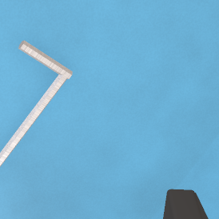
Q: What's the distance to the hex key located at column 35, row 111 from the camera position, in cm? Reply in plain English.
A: Along the camera's viewing axis, the hex key located at column 35, row 111 is 18.2 centimetres out.
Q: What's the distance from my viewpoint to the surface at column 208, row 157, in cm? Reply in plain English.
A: The surface at column 208, row 157 has a depth from the camera of 22.8 centimetres.
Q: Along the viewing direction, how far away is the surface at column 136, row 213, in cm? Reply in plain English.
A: From where the picture was taken, the surface at column 136, row 213 is about 23.1 centimetres away.
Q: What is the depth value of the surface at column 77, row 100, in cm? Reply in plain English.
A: The estimated depth of the surface at column 77, row 100 from the camera is 19.0 centimetres.
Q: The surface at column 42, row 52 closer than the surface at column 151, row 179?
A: Yes
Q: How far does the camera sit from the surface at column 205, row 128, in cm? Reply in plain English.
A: From the viewpoint of this photo, the surface at column 205, row 128 is 21.8 centimetres away.
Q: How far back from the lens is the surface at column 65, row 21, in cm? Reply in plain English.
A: The depth of the surface at column 65, row 21 is 17.2 centimetres.
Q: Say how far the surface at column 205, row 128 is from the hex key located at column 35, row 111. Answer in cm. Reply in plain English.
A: The straight-line distance between the surface at column 205, row 128 and the hex key located at column 35, row 111 is 8.9 centimetres.
